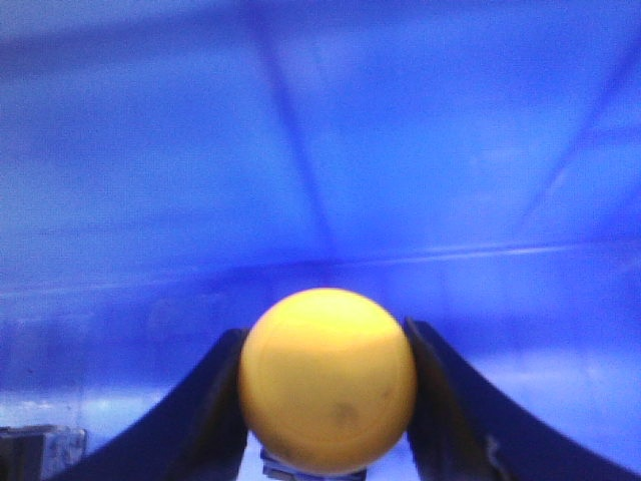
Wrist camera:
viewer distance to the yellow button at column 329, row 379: 9.6 cm
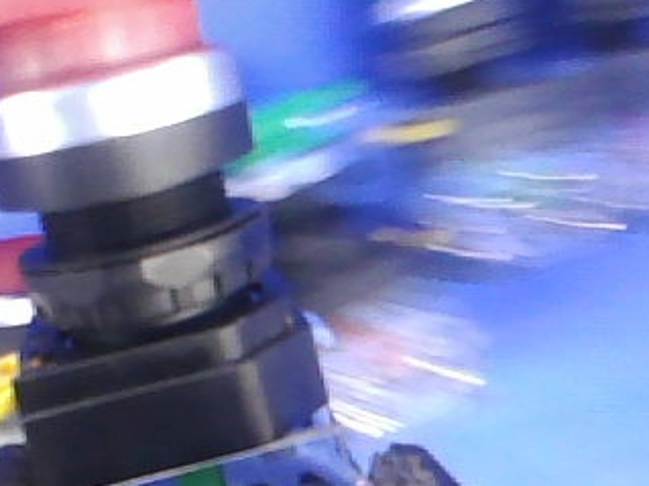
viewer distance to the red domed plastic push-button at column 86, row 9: 9.6 cm
